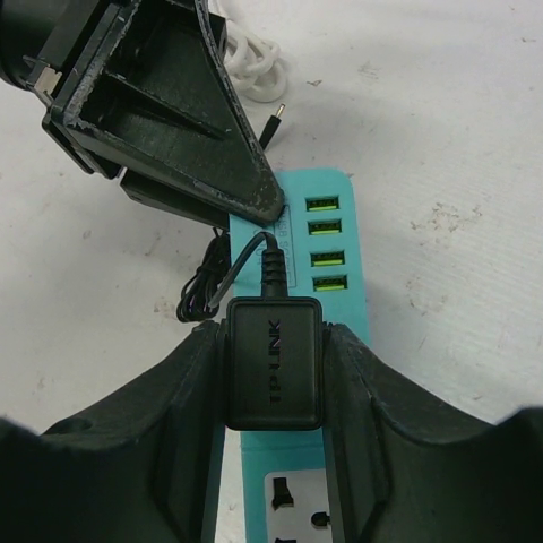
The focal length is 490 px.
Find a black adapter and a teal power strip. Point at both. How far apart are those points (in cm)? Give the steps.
Black adapter: pixel (275, 325), depth: about 12.9 cm
Teal power strip: pixel (316, 229), depth: about 19.0 cm
Offset in the image plane: about 3.4 cm
Depth offset = 19.0 - 12.9 = 6.1 cm
Straight-line distance = sqrt(offset in the image plane^2 + depth offset^2) = sqrt(3.4^2 + 6.1^2) = 7.0 cm
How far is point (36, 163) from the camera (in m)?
0.416
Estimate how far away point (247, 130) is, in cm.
18.7
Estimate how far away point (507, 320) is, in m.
0.237
